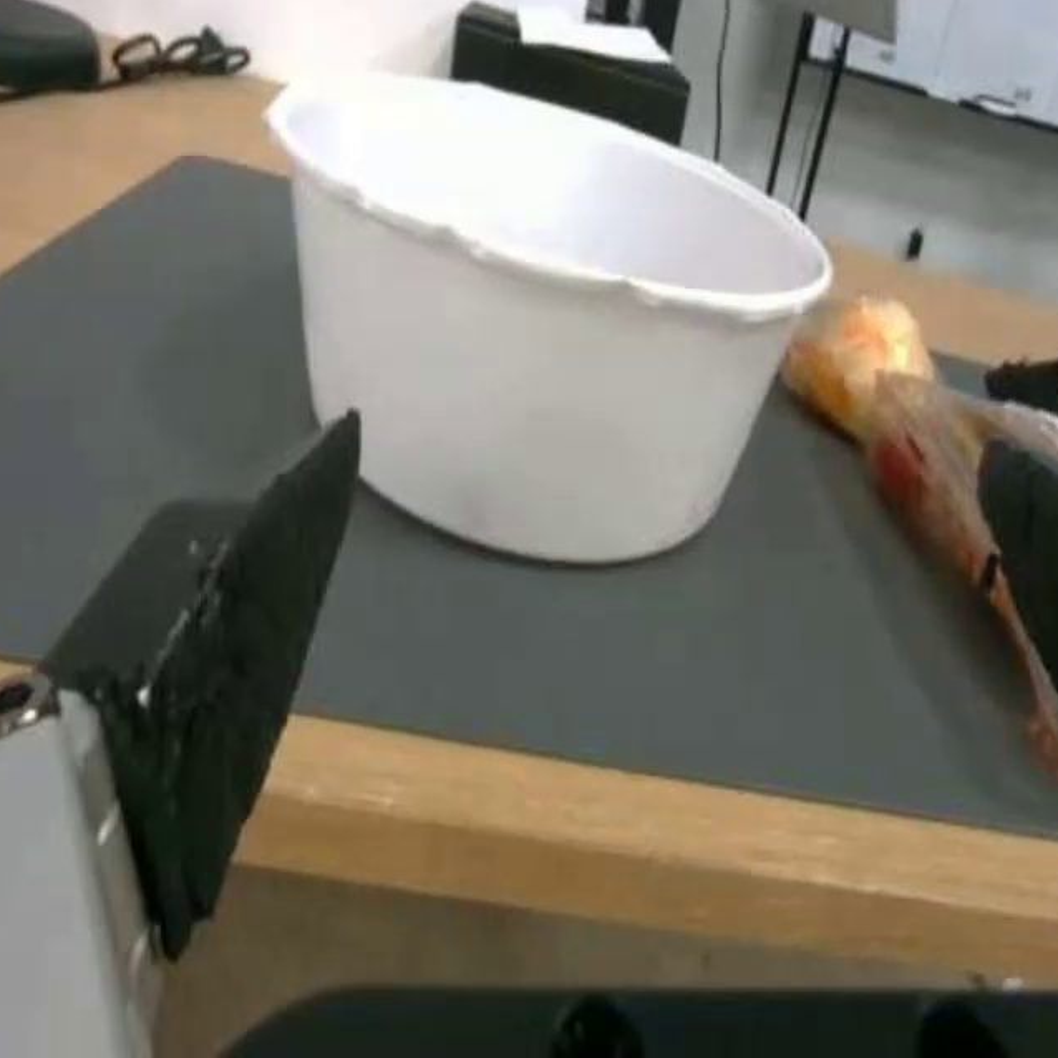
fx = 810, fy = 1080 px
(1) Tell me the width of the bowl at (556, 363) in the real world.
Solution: around 7.1 inches
